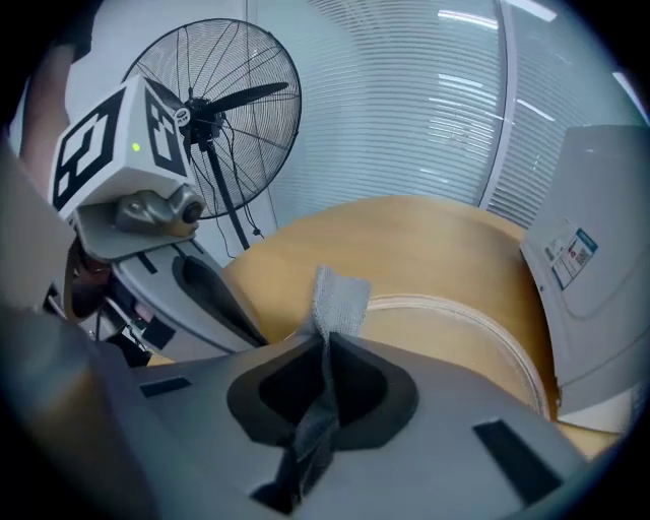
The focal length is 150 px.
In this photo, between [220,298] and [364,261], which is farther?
[364,261]

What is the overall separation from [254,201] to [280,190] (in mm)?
185

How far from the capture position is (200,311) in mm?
64

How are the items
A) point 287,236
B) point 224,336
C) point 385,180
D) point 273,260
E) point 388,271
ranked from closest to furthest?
1. point 224,336
2. point 388,271
3. point 273,260
4. point 287,236
5. point 385,180

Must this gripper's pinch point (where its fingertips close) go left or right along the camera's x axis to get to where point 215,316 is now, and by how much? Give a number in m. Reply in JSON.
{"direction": "left", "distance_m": 0.055}

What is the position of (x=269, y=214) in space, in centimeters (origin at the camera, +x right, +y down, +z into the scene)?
(-38.8, -30.6, 98.4)

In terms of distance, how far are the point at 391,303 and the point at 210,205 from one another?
0.76 metres

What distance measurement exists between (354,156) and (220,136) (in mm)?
535

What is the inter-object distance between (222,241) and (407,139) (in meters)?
1.00

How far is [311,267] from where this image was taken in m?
0.18

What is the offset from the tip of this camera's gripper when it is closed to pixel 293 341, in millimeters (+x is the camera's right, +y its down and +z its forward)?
(-15, 0, -16)

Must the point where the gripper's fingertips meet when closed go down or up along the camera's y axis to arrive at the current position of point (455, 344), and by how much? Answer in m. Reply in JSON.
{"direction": "down", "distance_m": 0.020}

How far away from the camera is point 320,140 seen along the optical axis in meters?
0.57

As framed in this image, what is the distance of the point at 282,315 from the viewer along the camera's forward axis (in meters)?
0.14

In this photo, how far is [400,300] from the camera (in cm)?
13.6

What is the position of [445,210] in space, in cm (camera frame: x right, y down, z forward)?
(29.0, -12.0, 31.2)

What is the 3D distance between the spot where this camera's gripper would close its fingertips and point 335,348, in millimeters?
20

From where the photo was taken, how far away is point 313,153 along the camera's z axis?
2.071 ft

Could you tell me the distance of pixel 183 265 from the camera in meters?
0.09

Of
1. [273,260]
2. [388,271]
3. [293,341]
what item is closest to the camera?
[293,341]

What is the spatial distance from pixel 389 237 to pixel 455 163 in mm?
474

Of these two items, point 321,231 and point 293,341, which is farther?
point 321,231

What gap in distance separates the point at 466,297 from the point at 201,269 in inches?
10.20

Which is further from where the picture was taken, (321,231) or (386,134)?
(386,134)

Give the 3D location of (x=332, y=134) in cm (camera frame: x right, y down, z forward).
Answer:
(2.5, -52.2, 53.5)

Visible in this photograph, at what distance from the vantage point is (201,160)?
45.5 centimetres

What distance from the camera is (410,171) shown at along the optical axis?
0.48m
